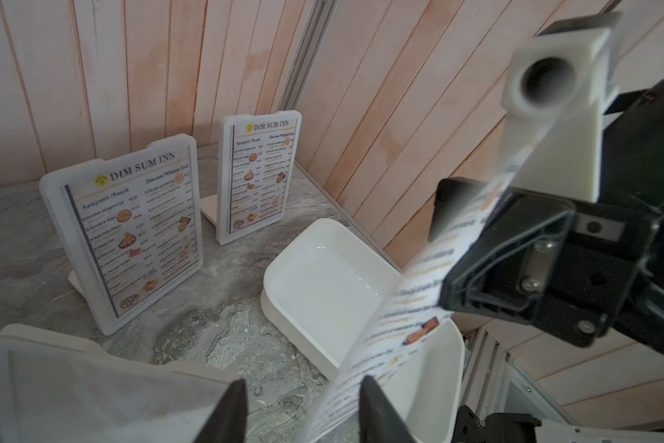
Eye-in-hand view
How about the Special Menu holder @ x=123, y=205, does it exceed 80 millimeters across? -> Yes.
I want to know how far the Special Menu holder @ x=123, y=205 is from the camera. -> 321 millimeters.
